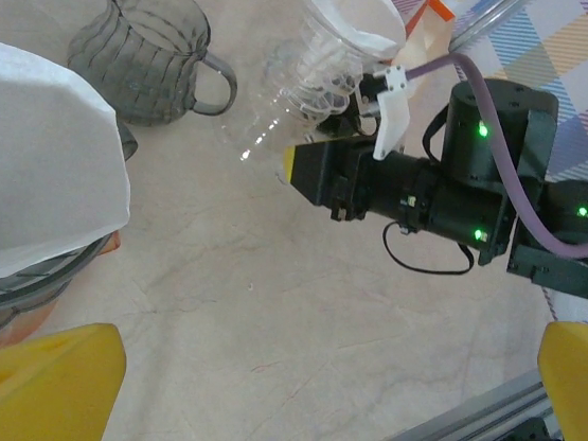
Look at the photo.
If the coffee filter near [350, 2] is to end up where the pitcher near [143, 45] is now, must it go right or left in the camera view?
Left.
Which side of the coffee filter near [350, 2] would I tap, left or right as seen in the image, to move it farther from the pitcher near [143, 45]?
Left.
